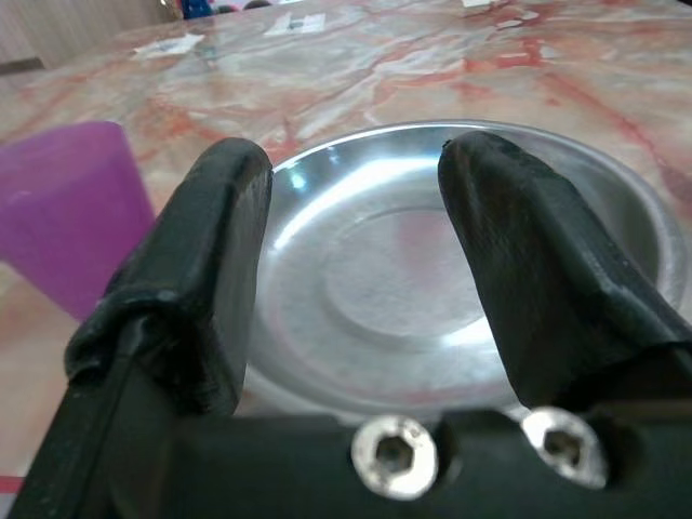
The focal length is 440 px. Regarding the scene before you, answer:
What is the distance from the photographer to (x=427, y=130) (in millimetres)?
234

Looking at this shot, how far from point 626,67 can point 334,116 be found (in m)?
0.252

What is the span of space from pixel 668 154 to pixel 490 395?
0.662 ft

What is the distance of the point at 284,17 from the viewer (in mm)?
901

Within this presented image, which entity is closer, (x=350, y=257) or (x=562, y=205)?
(x=562, y=205)

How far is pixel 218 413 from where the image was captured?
65 millimetres

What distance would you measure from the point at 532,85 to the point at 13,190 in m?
0.365

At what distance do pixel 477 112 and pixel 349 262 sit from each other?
19.3 centimetres

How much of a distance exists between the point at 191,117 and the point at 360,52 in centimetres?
23.2

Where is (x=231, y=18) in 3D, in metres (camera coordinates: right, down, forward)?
(-0.258, -0.540, 0.992)

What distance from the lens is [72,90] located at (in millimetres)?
606

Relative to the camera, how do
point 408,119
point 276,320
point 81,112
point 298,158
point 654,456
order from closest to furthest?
point 654,456 → point 276,320 → point 298,158 → point 408,119 → point 81,112

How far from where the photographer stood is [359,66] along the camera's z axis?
18.96 inches

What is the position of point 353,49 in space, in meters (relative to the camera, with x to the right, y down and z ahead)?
(0.010, -0.262, 0.553)

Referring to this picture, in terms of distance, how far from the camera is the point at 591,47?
1.393ft

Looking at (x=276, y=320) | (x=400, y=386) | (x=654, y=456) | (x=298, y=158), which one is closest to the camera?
(x=654, y=456)

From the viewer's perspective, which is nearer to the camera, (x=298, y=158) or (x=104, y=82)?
(x=298, y=158)

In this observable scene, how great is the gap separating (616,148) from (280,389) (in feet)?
0.793

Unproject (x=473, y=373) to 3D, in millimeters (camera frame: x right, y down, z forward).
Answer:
(44, 41, 149)

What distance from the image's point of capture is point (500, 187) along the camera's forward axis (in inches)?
2.84

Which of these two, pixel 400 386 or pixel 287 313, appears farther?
pixel 287 313

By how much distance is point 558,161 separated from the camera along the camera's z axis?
0.205 meters

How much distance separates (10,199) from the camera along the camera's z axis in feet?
0.456
